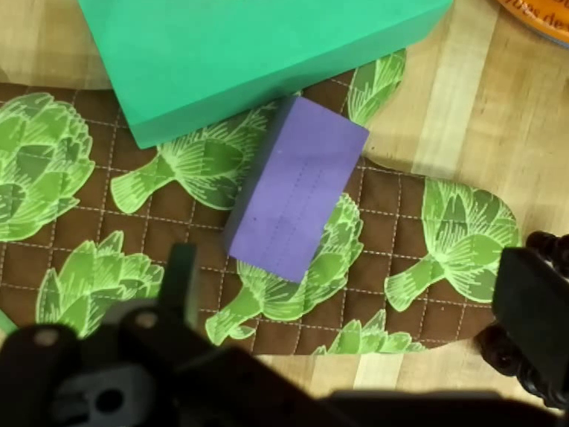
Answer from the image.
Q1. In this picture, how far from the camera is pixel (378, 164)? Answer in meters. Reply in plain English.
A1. From the viewpoint of this photo, pixel (378, 164) is 0.315 meters away.

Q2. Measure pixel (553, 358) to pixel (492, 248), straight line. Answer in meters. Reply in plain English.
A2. The 3D distance between pixel (553, 358) and pixel (492, 248) comes to 0.166 meters.

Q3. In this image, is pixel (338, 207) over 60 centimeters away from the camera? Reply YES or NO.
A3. NO.

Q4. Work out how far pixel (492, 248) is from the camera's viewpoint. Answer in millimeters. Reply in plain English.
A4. Pixel (492, 248) has a depth from the camera of 296 millimeters.

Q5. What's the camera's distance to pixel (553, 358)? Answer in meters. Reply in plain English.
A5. In camera coordinates, pixel (553, 358) has a depth of 0.137 meters.

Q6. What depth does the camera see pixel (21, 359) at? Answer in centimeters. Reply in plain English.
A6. From the viewpoint of this photo, pixel (21, 359) is 9.7 centimeters away.

